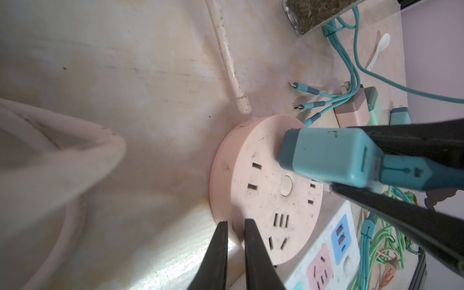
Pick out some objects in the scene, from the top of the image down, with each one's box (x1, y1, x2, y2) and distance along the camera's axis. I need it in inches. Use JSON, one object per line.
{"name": "teal charging cable", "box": [290, 6, 464, 127], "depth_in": 8.1}
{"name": "white plastic spoon", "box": [366, 33, 390, 71], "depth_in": 13.2}
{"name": "pink round power strip", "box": [210, 115, 323, 265], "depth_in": 3.9}
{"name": "teal usb charger", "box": [279, 128, 383, 192], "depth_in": 3.0}
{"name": "white rectangular power strip", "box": [230, 192, 360, 290], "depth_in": 5.8}
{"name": "teal charging cable", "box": [358, 213, 376, 290], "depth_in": 9.7}

